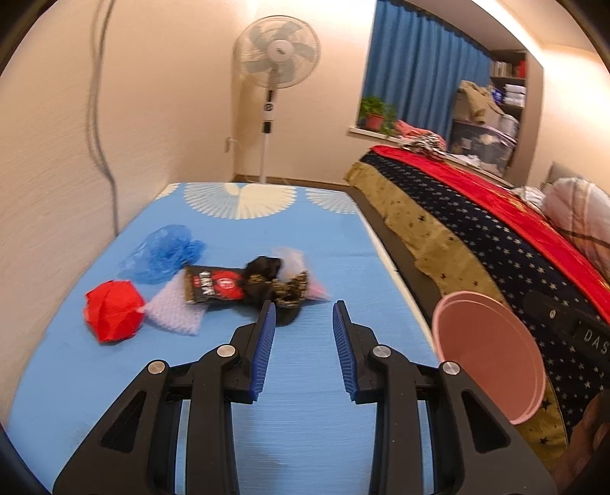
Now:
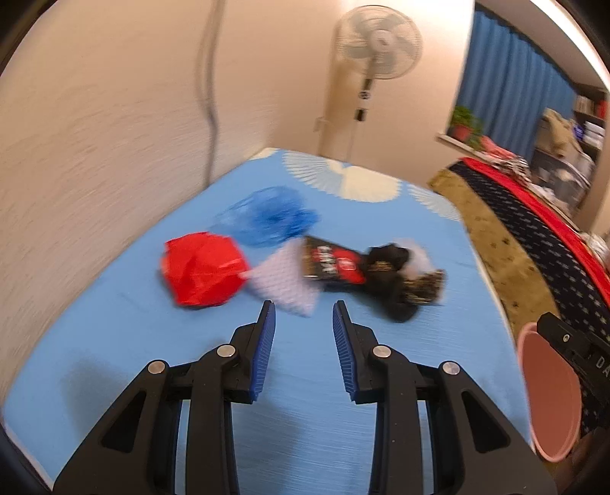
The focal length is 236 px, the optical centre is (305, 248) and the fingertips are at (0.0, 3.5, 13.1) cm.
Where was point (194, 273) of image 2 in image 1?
[106, 316]
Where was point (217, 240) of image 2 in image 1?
[119, 285]
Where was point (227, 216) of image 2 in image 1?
[129, 262]
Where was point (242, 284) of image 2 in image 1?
[143, 318]
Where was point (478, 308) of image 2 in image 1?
[374, 295]
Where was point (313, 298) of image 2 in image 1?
[198, 318]
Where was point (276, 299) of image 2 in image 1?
[169, 325]
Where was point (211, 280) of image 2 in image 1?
[118, 319]
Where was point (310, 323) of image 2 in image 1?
[199, 340]
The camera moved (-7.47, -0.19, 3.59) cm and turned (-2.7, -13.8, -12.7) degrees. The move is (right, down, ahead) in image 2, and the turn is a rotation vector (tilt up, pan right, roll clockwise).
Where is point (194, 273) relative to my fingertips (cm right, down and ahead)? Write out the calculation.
Same point in image 1: (106, 316)
Lens distortion: too large to triangulate
Depth by eye ~ 18.1 cm
Right of the camera ~ -9.2 cm
Down from the camera ~ 2.1 cm
From the fingertips = (right, down, depth) - fingertips = (-9.2, 2.1, 18.1) - (0.0, 3.5, 13.1) = (-9.2, -1.4, 5.0) cm
Between the fingers? no
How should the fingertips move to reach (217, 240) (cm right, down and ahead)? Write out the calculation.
Same point in image 1: (119, 285)
Lens distortion: too large to triangulate
Depth by eye ~ 21.1 cm
Right of the camera ~ -8.2 cm
Down from the camera ~ -0.8 cm
From the fingertips = (right, down, depth) - fingertips = (-8.2, -0.8, 21.1) - (0.0, 3.5, 13.1) = (-8.2, -4.3, 8.0) cm
Between the fingers? no
